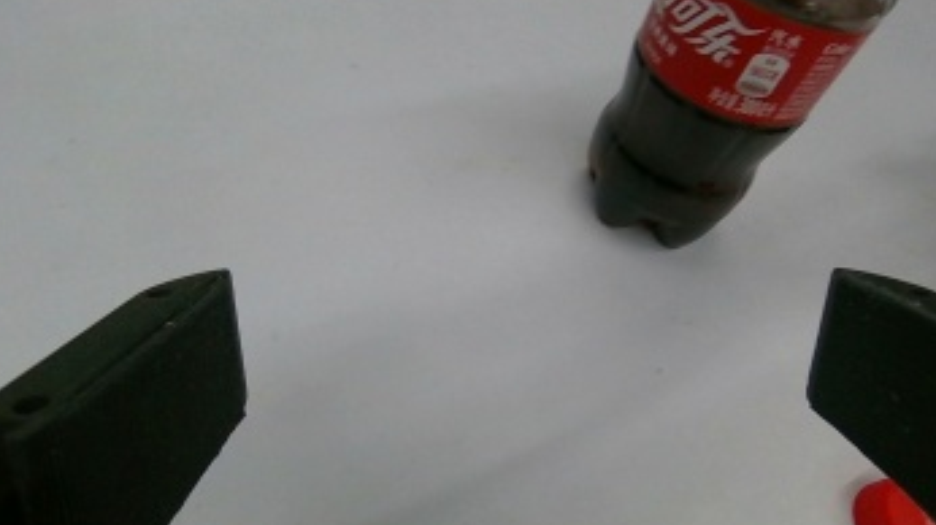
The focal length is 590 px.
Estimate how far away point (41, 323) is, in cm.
16.7
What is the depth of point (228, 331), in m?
0.084
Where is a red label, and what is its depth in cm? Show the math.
Pixel: (742, 60)
Edges: (651, 13), (825, 88)
Size in the image = √((825 - 651)² + (88 - 13)²) = 189 px
Actual size ≈ 5.7 cm
Distance = focal length · actual size / size in the image = 590 · 5.7 / 189 = 17.8 cm
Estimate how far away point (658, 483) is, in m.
0.177
